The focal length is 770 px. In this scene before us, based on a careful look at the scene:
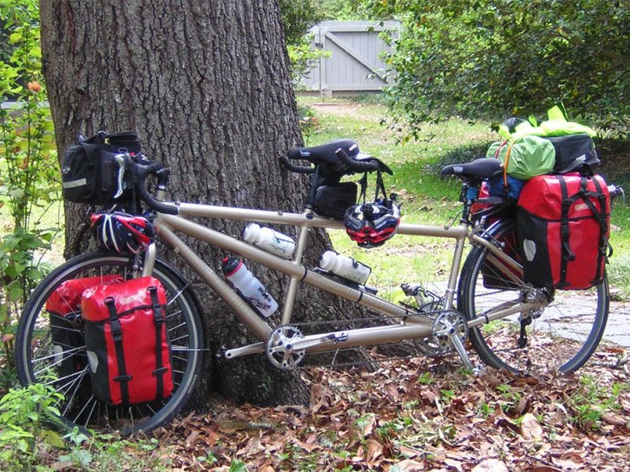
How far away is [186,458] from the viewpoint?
3.33 m

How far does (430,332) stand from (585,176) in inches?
45.6

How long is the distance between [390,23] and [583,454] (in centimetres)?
1847

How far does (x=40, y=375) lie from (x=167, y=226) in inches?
34.3

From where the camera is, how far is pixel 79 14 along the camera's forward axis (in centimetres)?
357

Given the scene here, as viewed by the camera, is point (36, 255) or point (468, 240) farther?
point (36, 255)

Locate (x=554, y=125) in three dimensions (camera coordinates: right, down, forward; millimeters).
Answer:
(1301, -602, 4176)

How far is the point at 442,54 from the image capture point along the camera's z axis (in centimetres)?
1023

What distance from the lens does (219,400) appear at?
3858mm

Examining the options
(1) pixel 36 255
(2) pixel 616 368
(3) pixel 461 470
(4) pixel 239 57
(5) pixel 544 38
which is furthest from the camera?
(5) pixel 544 38

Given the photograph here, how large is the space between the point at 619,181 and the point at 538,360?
633cm

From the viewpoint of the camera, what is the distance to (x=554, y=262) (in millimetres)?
4016

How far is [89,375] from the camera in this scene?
346 cm

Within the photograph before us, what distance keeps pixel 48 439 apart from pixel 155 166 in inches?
47.7

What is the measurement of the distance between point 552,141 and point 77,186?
243 cm

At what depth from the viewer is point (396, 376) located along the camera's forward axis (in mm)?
4240

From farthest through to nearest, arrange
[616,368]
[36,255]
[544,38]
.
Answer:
[544,38], [36,255], [616,368]

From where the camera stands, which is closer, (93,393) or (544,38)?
(93,393)

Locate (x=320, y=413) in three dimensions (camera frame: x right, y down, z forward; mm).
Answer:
(27, 870, 3764)

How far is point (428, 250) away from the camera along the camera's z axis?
776 cm

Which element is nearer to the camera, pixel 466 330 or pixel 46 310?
pixel 46 310

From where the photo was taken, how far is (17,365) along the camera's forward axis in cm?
326

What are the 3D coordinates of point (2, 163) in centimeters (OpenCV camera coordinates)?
(-181, -42, 445)
